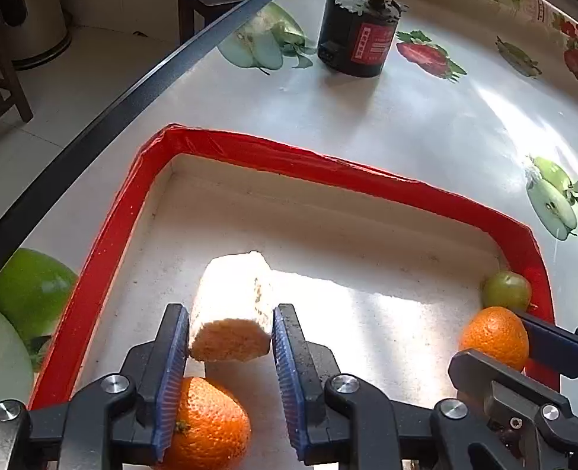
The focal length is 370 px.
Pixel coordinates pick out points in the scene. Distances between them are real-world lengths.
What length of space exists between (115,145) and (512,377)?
197mm

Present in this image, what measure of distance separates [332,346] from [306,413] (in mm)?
71

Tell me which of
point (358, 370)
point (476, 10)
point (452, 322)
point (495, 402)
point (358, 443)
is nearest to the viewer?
point (358, 443)

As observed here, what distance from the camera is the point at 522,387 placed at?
0.101 m

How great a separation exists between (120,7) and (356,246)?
183.2cm

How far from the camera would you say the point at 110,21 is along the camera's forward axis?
1461 mm

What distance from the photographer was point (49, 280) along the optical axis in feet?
0.413

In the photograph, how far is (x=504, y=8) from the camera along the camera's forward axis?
355mm

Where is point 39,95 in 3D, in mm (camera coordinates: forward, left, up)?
(1211, 1046, 600)

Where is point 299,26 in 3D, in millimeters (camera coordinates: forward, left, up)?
(268, -14, 171)

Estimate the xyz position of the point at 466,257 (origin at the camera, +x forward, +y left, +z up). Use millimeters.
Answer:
(183, -98, -13)

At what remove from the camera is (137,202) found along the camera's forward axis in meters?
0.138

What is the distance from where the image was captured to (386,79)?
0.270 meters

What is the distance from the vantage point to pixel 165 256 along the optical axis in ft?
0.486

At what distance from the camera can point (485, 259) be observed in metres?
0.184

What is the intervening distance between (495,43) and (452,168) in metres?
0.312

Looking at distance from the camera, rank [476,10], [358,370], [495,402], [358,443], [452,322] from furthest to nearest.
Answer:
1. [476,10]
2. [452,322]
3. [358,370]
4. [495,402]
5. [358,443]

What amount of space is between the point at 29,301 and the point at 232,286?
0.088m

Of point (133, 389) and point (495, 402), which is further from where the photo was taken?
point (495, 402)

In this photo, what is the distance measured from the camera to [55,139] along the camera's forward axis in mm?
1109

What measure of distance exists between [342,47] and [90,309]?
0.239 m

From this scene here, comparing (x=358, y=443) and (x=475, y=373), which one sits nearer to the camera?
(x=358, y=443)

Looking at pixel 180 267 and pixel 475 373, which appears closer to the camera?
pixel 475 373
